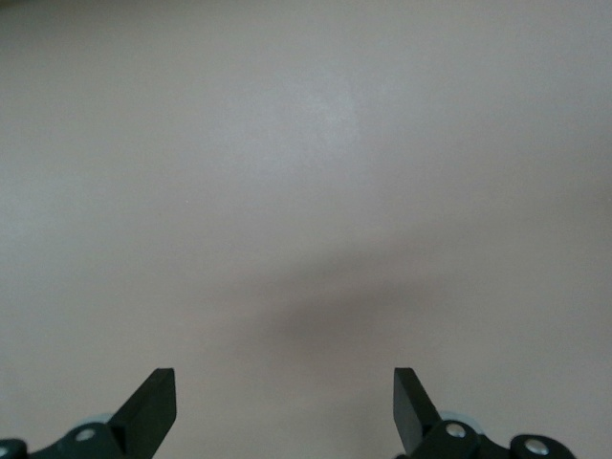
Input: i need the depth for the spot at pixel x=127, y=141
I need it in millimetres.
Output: ~538 millimetres
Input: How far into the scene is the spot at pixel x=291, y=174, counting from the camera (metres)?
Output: ~0.534 metres
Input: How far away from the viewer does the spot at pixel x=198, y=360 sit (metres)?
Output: ~0.584 metres
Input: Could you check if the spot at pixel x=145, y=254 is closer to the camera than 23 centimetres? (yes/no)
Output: No
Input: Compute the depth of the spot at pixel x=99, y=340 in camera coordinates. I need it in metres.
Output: ~0.587 metres
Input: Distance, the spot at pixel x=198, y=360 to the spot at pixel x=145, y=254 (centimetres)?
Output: ~18.4 centimetres
